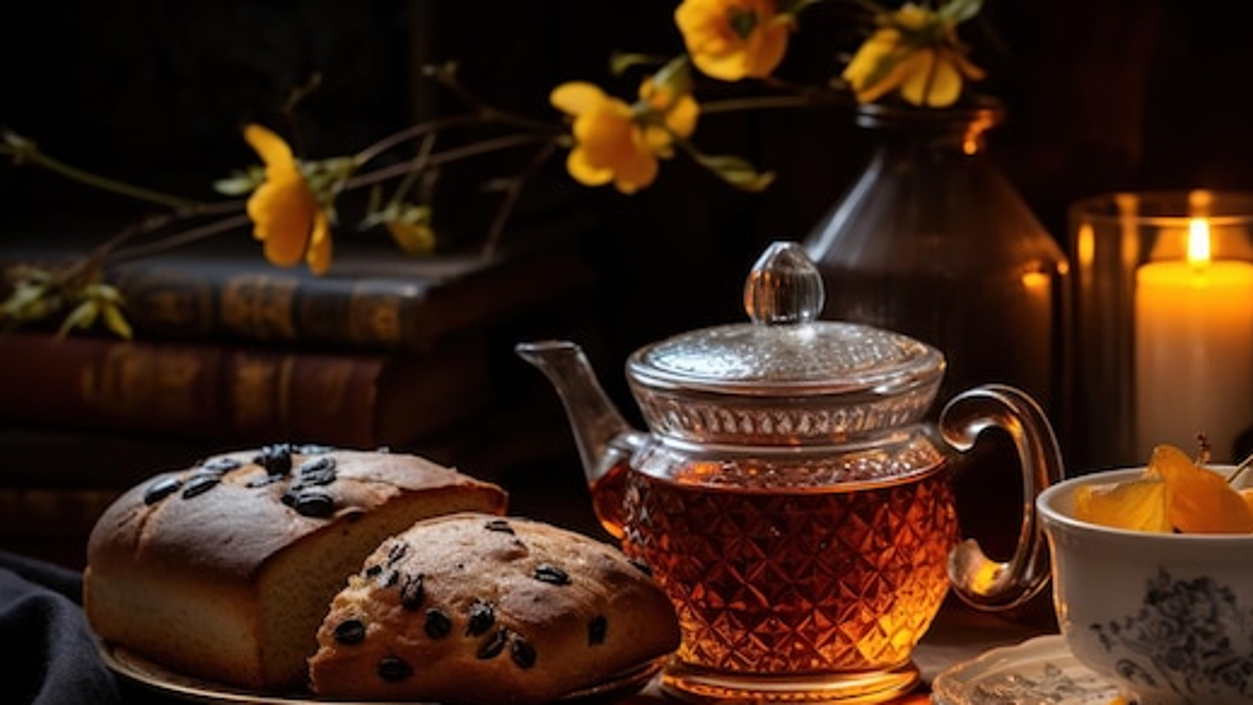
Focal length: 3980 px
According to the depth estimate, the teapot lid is 1.3 metres from the camera.
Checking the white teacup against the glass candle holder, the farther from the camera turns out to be the glass candle holder.
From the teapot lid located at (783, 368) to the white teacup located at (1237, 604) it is 0.2 metres.
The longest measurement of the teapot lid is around 0.1 metres.
